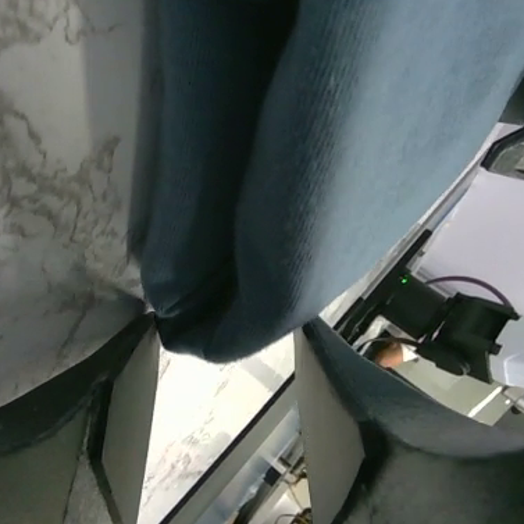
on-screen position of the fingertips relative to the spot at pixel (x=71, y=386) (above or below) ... above
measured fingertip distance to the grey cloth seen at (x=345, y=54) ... 89 millimeters
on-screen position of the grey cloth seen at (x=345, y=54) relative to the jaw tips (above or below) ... above
